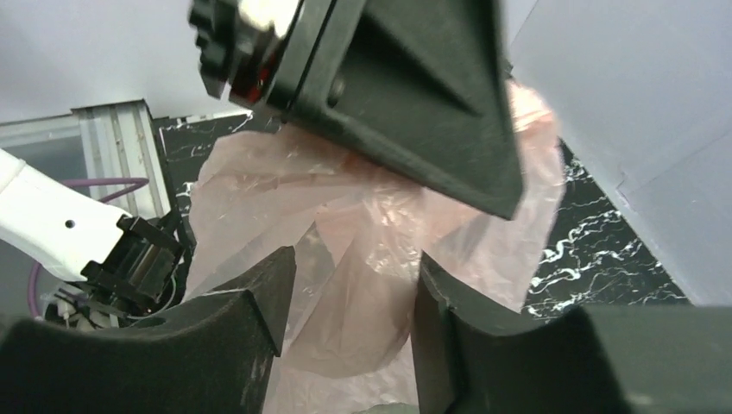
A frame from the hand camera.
Point <171, 333> appears at a camera distance of 6.1 cm.
Point <141, 247> appears at a camera distance of 33.6 cm.
Point <94, 62> appears at a camera distance of 48.9 cm.
Point <283, 75> appears at a camera distance of 6.5 cm.
Point <681, 66> appears at a camera distance of 57.0 cm.
Point <223, 363> appears at a camera distance of 7.0 cm.
Measured from the camera, point <174, 280> is 43.5 cm away.
The straight-line distance between point <141, 247> and point <171, 333> is 32.4 cm.
